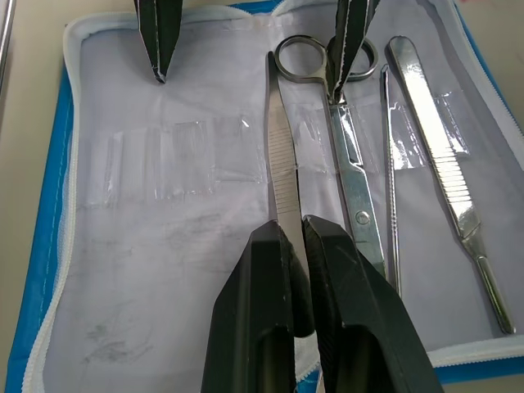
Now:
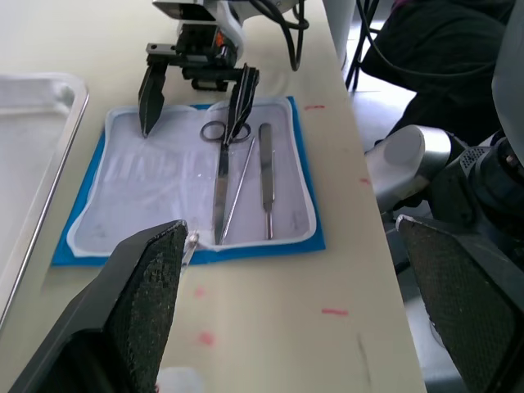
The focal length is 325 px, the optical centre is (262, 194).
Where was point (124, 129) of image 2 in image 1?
[111, 67]
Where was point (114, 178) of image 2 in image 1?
[112, 194]
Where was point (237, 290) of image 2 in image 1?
out of view
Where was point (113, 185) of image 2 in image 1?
[114, 213]
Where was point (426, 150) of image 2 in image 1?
out of view
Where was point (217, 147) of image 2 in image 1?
[316, 96]
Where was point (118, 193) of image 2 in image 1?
[130, 235]
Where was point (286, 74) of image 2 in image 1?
out of view
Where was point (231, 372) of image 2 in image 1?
out of view
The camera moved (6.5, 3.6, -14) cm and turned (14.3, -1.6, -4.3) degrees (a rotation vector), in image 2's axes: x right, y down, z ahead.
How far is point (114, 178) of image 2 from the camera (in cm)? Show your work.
Same point in image 1: (112, 194)
Lens distortion: small
Corrected for the turn = (112, 194) rotated by (-14.3, 1.6, 4.3) degrees = (116, 265)
Parallax in y = 265 - 178 = 87 px
Pixels from centre = 265 - 194 = 71 px
Depth = (focal length * move down - pixels from centre * move ahead) / parallax = (325 * 3.6 - 71 * (-14)) / 87 = (1170 - (-994)) / 87 = 2164 / 87 = 24.9 cm
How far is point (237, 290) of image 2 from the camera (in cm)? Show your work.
Same point in image 1: out of view, so can't triangulate
Depth by eye: about 20.4 cm
